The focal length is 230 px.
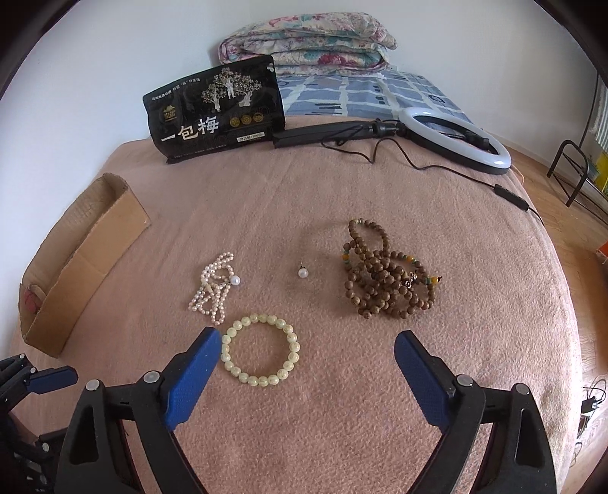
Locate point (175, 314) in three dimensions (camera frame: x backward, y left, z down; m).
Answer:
(-0.187, 0.120, 0.046)

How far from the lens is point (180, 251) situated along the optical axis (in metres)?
0.229

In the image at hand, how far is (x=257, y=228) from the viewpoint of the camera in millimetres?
239

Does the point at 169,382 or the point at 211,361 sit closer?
the point at 169,382

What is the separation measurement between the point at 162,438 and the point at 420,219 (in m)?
0.272

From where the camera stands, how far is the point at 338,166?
11.64 inches

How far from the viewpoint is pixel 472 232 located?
21.8 centimetres

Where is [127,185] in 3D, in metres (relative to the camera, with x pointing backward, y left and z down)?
(-0.212, 0.220, -0.096)

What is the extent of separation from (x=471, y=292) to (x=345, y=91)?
0.694 meters

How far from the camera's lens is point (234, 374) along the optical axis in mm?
154

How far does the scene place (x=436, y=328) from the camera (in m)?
0.165

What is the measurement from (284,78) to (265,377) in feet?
3.377

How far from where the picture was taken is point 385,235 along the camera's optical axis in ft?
0.702

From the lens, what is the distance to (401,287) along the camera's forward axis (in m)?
0.164

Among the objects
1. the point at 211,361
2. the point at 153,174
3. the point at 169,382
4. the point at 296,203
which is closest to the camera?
the point at 169,382

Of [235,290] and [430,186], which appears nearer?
[235,290]

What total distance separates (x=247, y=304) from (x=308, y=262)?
0.066 m

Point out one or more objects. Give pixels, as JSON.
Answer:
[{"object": "pale bracelet", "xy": [260, 350]}]
